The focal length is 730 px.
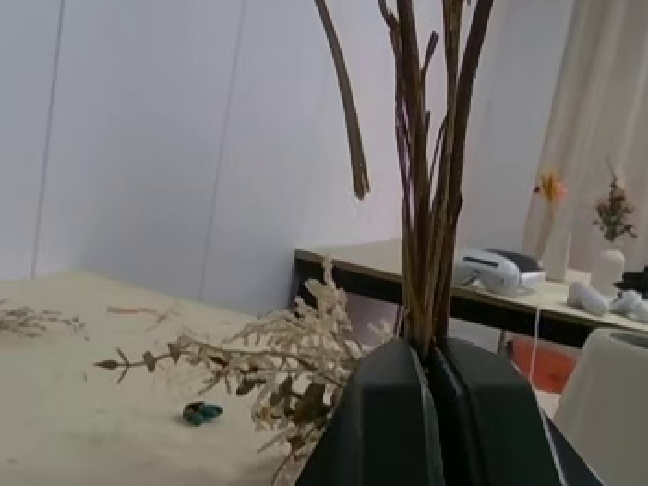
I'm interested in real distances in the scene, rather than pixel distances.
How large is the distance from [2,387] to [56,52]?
509 mm

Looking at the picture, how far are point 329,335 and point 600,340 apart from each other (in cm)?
17.3

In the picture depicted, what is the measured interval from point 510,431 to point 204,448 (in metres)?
0.415

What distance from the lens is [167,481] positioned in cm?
40.1

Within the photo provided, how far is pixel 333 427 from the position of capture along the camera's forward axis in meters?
0.071

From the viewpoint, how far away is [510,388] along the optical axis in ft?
0.244

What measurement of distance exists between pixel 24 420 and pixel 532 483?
0.457 metres

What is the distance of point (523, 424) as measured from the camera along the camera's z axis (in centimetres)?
6.9

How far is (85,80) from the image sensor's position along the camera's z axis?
953 millimetres

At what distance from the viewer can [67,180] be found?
95.5cm

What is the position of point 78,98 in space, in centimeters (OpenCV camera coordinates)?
(-30.5, -17.7, 94.7)

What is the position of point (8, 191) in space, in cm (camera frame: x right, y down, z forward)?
(-35.9, -5.7, 86.0)

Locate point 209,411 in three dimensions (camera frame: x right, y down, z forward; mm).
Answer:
(-81, 118, 506)

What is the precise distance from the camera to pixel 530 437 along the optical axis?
0.068 meters

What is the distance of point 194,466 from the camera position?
1.397 feet

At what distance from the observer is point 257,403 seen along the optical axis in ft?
1.270
